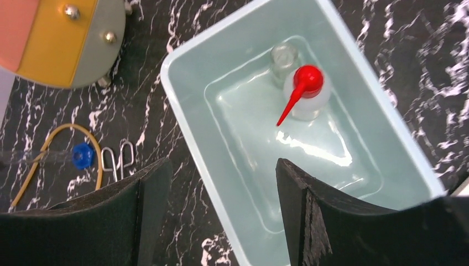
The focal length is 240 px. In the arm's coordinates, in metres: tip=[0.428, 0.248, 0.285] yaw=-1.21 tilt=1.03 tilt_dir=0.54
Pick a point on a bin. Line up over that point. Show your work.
Bin: pixel (193, 133)
Going straight down, the gripper lands at: (272, 164)
Gap right in the image ≈ -0.076 m
Gap up in the image ≈ 0.038 m
Image right, in the arm's axes = (cos(yaw), sin(yaw)) = (cos(-1.21), sin(-1.21)) = (0.353, -0.936)
Image up, in the arm's axes = (-sin(yaw), cos(yaw)) = (0.936, 0.353)
Move = gap right × image right + gap up × image up = -0.076 × (0.353, -0.936) + 0.038 × (0.936, 0.353) = (0.009, 0.085) m
Goal = tip + move = (0.428, 0.248) + (0.009, 0.085) = (0.437, 0.333) m
Length of the move = √(0.009² + 0.085²) = 0.085 m
Lined up before moving (within 0.02 m)? 0.085 ≥ 0.02, so no
